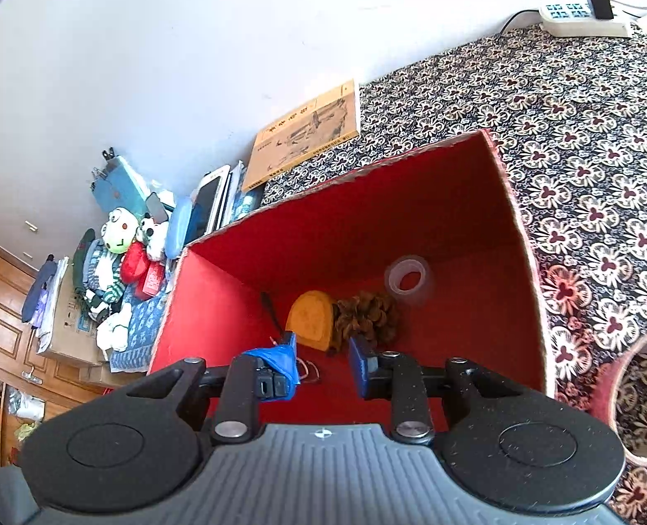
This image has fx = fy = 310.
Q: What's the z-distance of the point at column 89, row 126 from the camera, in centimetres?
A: 60.2 cm
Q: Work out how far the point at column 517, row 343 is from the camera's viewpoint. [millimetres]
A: 194 mm
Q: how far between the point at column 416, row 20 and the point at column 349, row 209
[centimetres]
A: 43.7 cm
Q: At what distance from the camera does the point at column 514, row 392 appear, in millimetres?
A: 63 mm
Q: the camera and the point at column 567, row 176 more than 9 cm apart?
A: yep
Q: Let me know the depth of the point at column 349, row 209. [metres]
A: 0.227 m
